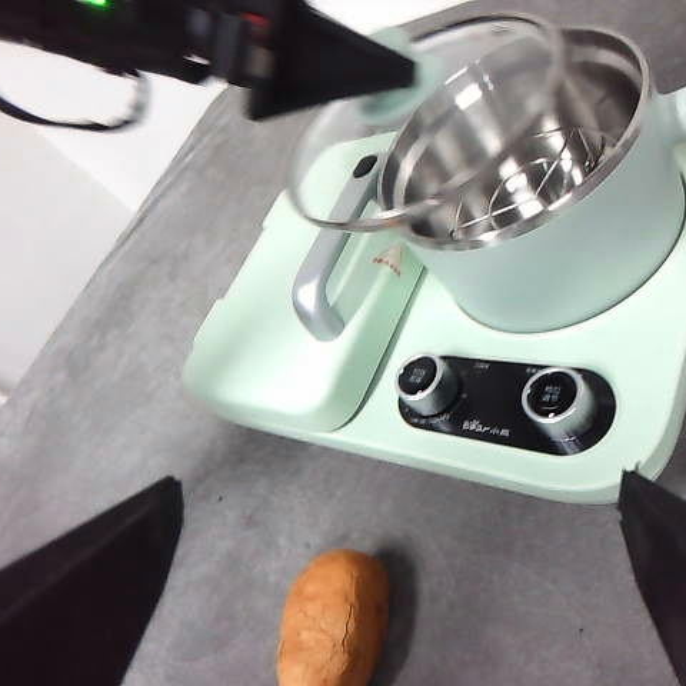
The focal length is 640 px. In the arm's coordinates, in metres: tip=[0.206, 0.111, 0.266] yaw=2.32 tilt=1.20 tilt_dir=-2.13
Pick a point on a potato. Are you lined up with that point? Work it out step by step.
Potato: pixel (336, 608)
Where the gripper would land, going straight down: below the picture
Gap right in the picture ≈ -0.169 m
Gap up in the picture ≈ 0.074 m
Picture right, in the arm's axes = (cos(yaw), sin(yaw)) = (cos(2.32), sin(2.32)) = (-0.681, 0.732)
Picture up, in the arm's axes = (-sin(yaw), cos(yaw)) = (-0.732, -0.681)
Move = gap right * picture right + gap up * picture up = -0.169 * (-0.681, 0.732) + 0.074 * (-0.732, -0.681) = (0.061, -0.174) m
Target = tip + move = (0.206, 0.111) + (0.061, -0.174) = (0.267, -0.063) m
Distance to move = sqrt(0.061^2 + (-0.174)^2) = 0.184 m
Lined up (within 0.02 m)? 0.184 >= 0.02, so no
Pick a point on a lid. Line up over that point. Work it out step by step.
Lid: pixel (489, 77)
Where the gripper would land, going straight down: below the picture
Gap right in the picture ≈ 0.011 m
Gap up in the picture ≈ 0.296 m
Picture right, in the arm's axes = (cos(yaw), sin(yaw)) = (cos(2.32), sin(2.32)) = (-0.681, 0.732)
Picture up, in the arm's axes = (-sin(yaw), cos(yaw)) = (-0.732, -0.681)
Move = gap right * picture right + gap up * picture up = 0.011 * (-0.681, 0.732) + 0.296 * (-0.732, -0.681) = (-0.224, -0.194) m
Target = tip + move = (0.206, 0.111) + (-0.224, -0.194) = (-0.018, -0.083) m
Distance to move = sqrt((-0.224)^2 + (-0.194)^2) = 0.296 m
Lined up to begin with (within 0.02 m)? 0.296 >= 0.02, so no
